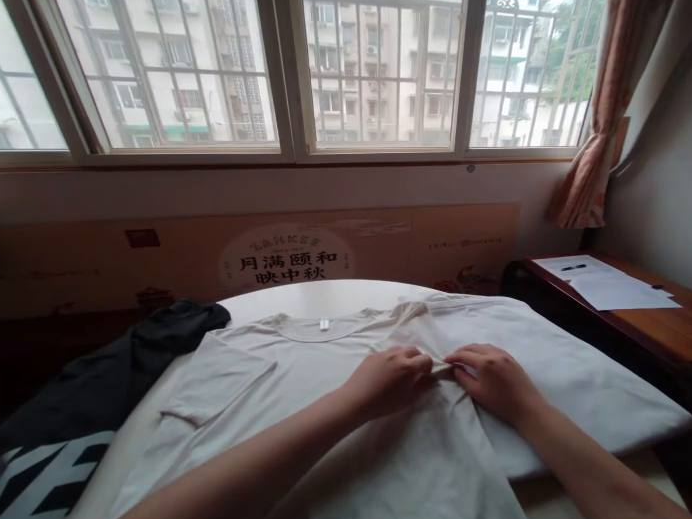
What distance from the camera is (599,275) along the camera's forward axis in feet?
4.02

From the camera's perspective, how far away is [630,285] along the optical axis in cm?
111.4

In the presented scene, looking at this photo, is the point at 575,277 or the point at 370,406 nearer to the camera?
the point at 370,406

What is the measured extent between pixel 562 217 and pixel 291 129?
4.554 feet

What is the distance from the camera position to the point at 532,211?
155.9 cm

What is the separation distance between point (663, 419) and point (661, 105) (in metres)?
1.59

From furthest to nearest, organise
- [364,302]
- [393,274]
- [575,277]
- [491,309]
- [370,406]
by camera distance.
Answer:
[393,274] → [575,277] → [364,302] → [491,309] → [370,406]

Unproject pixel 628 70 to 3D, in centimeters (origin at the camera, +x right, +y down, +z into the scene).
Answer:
(116.8, -103.7, 104.2)

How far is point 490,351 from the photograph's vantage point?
0.46 m

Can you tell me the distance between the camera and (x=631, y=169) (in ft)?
4.06

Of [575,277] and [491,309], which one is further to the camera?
[575,277]

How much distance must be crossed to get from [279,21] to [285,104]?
337 mm

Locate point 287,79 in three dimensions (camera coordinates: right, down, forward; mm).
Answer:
(-217, -869, 1084)

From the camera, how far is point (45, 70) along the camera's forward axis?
104.1 cm

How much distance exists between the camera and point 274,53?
41.25 inches

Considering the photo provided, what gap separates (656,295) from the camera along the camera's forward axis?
3.377 ft

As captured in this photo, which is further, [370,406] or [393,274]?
[393,274]

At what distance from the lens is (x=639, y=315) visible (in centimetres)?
95.9

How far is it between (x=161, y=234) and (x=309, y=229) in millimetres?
594

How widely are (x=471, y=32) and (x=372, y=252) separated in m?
1.30

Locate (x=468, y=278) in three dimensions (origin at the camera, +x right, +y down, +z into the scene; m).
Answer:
(0.692, 0.143, 1.757)

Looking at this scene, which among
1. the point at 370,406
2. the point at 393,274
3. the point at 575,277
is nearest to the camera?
the point at 370,406

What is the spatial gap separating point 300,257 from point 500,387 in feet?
4.11
